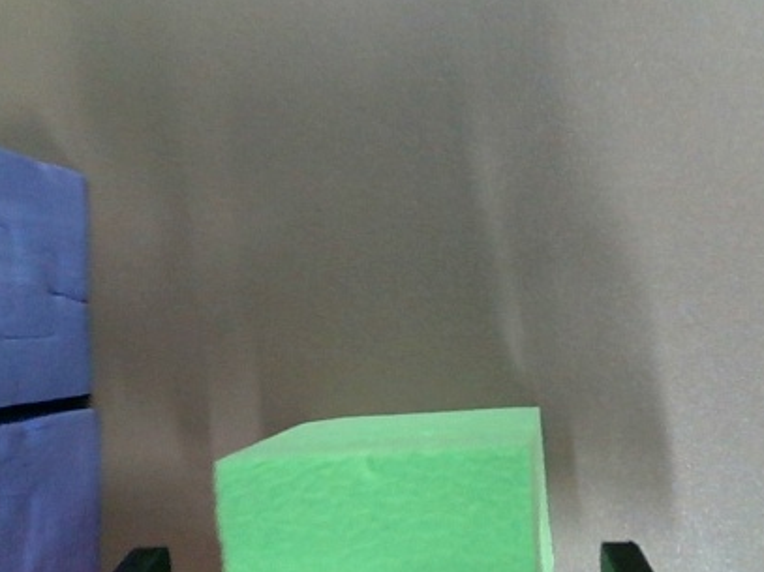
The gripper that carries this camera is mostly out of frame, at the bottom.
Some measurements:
Does the green block seen at <387, 552> lie closer than 60 millimetres to the tips of the claw?
=> Yes
